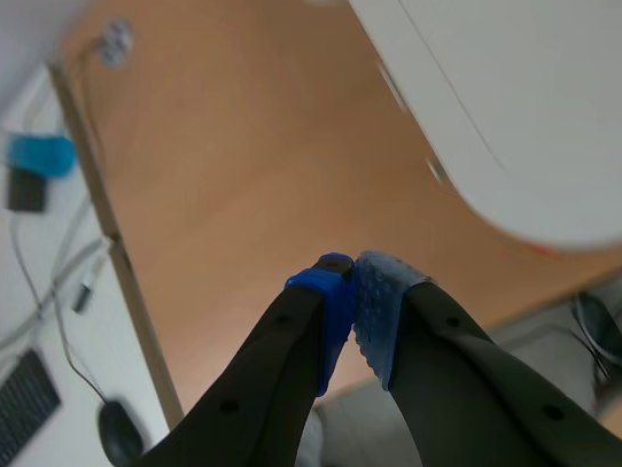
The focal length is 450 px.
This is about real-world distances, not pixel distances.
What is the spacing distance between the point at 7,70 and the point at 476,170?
0.84 meters

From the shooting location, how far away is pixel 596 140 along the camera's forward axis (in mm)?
184

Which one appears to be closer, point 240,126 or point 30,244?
point 240,126

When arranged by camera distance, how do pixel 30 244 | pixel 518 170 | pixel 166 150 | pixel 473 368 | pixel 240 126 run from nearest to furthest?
pixel 473 368 → pixel 518 170 → pixel 240 126 → pixel 166 150 → pixel 30 244

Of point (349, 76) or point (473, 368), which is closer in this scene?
point (473, 368)

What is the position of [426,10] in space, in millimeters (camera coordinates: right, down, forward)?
(56, -108, 223)

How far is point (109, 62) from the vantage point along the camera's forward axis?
0.69 meters

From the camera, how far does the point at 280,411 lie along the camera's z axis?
75 mm

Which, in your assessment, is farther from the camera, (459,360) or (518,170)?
(518,170)

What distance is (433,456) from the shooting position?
88 millimetres

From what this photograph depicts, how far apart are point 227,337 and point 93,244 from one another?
27.6 cm

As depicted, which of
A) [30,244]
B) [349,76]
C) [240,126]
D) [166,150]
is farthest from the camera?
[30,244]

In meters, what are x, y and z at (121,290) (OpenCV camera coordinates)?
(-0.270, 0.082, 0.637)

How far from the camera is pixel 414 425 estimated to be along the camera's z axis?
97mm

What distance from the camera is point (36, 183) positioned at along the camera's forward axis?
714mm

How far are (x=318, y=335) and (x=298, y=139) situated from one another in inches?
17.02

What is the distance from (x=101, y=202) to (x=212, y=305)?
26.1cm

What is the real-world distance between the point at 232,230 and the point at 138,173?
19.2 cm

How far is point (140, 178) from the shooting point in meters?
0.64

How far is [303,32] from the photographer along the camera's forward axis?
521 mm

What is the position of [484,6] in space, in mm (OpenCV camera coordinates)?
(80, -104, 210)

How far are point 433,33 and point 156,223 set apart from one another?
49.2 centimetres

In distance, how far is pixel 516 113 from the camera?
199 millimetres
